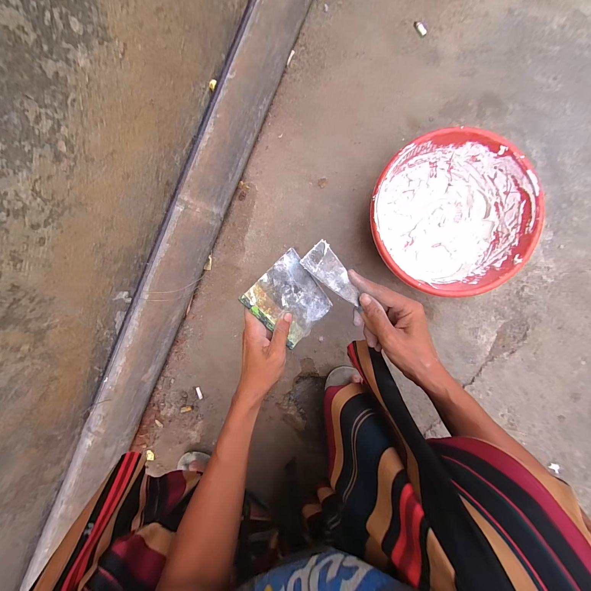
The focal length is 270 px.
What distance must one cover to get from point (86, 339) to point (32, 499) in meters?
0.300

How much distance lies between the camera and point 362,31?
1.700 ft

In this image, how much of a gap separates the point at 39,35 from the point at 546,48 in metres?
0.776

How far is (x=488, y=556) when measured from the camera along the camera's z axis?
5.48 inches

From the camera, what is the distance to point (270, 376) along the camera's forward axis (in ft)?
1.091

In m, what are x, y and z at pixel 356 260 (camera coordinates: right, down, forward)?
(0.119, -0.069, 0.532)

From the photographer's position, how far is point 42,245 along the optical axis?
294 millimetres

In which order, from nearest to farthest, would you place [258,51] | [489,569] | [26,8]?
1. [489,569]
2. [26,8]
3. [258,51]

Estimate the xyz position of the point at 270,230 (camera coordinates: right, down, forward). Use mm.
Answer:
(-49, -129, 538)

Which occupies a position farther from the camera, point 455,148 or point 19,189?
point 455,148

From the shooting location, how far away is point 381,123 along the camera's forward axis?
52.2cm

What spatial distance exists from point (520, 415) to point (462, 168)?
0.482 meters

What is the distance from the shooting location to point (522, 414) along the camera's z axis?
522mm

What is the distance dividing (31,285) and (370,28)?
0.699m

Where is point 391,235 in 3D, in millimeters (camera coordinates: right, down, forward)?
(183, -115, 516)

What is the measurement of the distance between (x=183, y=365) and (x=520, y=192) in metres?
0.690

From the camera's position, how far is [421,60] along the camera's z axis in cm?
51.3

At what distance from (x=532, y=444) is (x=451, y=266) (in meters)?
0.380

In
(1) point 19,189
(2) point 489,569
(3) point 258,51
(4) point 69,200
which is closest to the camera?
(2) point 489,569

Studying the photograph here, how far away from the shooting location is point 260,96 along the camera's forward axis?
472 millimetres

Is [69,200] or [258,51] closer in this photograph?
[69,200]

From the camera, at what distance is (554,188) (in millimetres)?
508

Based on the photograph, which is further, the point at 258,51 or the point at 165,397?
the point at 165,397
